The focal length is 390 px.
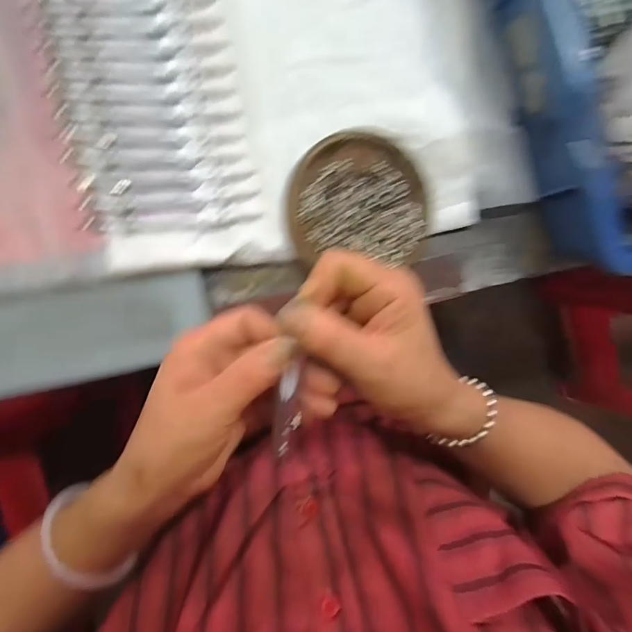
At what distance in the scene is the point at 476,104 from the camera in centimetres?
30.4

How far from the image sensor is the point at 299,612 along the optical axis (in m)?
0.227

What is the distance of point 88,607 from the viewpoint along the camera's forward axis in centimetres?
26.5

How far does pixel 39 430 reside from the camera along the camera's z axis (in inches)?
22.23

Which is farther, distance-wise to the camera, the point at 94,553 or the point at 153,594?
the point at 153,594

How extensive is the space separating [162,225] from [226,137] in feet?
0.267

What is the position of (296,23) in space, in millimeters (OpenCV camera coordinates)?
(-15, -223, 297)

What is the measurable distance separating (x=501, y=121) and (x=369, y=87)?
108 mm

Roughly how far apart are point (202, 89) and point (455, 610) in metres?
0.356

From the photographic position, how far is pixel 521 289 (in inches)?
48.74

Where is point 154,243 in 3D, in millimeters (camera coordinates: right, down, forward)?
(-120, -54, 289)

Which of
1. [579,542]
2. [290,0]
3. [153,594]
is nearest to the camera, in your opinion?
[579,542]

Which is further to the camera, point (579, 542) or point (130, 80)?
point (130, 80)

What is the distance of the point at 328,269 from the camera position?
20.2cm

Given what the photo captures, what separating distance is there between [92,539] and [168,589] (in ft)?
0.260

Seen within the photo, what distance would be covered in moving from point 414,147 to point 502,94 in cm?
8.3

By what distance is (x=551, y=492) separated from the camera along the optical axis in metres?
0.293

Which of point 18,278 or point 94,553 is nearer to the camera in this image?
point 94,553

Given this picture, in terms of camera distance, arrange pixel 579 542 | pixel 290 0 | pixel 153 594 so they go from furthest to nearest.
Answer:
1. pixel 290 0
2. pixel 153 594
3. pixel 579 542

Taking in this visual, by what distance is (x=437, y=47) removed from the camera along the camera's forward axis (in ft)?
0.987

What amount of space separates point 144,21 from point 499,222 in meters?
0.311

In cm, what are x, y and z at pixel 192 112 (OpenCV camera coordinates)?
(-9.0, -15.0, 28.5)

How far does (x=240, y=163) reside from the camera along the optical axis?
11.48 inches
